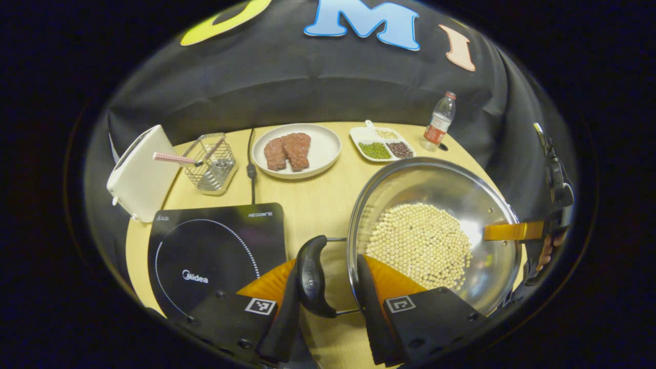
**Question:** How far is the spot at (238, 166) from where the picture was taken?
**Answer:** 33.8 cm

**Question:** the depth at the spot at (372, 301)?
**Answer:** 7.0 cm

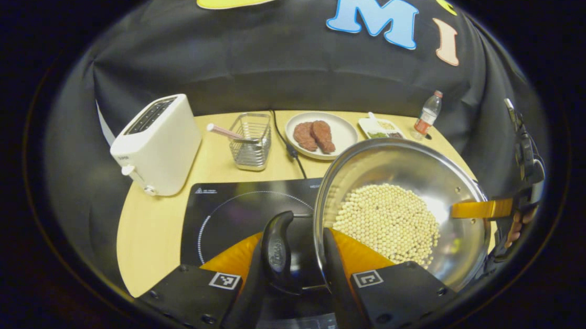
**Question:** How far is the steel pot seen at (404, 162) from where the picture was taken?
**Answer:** 22.0 cm

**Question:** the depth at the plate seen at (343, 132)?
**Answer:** 41.2 cm

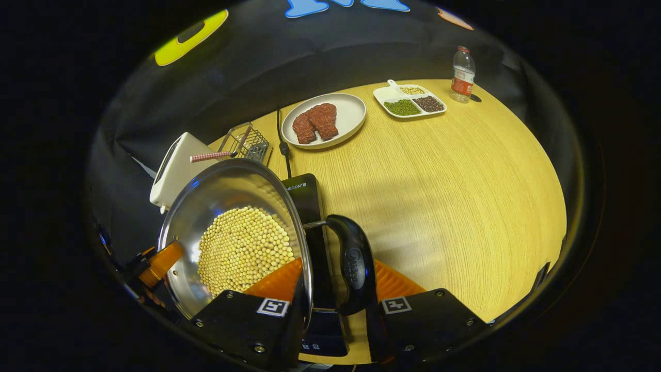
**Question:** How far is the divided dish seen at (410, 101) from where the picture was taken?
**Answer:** 31.6 cm

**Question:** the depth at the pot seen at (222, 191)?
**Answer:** 19.9 cm

